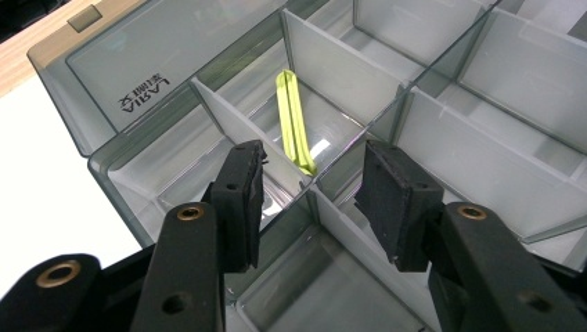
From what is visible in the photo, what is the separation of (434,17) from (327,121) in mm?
65

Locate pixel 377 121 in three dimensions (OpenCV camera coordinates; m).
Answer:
(0.026, -0.014, 0.092)

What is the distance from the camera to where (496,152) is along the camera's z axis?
9.2 centimetres

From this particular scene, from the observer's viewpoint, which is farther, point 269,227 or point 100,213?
point 100,213

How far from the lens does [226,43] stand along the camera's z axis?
0.586 ft

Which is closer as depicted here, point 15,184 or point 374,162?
point 374,162

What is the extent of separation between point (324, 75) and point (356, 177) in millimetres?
49

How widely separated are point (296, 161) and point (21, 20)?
1791 millimetres

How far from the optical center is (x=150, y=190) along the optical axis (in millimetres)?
144

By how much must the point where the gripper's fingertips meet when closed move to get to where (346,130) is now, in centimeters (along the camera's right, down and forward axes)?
(1.6, -1.9, 3.3)

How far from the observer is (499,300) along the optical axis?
4.1cm

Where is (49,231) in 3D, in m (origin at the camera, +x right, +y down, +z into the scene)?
(-0.118, 0.032, 0.144)

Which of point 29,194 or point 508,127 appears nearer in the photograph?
point 508,127

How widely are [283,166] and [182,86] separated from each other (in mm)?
52

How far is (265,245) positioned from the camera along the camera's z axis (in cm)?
8.7

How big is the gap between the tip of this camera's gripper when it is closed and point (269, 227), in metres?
0.038

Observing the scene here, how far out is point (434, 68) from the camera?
106 mm

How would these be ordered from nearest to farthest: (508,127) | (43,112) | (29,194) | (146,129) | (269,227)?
(269,227) → (146,129) → (508,127) → (29,194) → (43,112)

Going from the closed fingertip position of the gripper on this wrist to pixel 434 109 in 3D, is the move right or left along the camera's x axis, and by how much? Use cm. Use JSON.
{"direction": "right", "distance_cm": 3.7}

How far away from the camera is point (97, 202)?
0.484 feet

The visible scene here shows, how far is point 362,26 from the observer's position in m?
0.168

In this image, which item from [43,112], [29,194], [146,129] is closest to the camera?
[146,129]

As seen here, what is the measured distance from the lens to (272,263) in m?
0.120

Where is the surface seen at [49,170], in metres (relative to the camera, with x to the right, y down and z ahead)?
(-0.131, 0.003, 0.159)

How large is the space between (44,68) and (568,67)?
0.271m

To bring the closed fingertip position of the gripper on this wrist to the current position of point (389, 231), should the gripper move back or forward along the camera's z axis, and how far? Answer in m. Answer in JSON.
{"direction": "back", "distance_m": 0.036}

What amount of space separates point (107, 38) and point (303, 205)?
0.190m
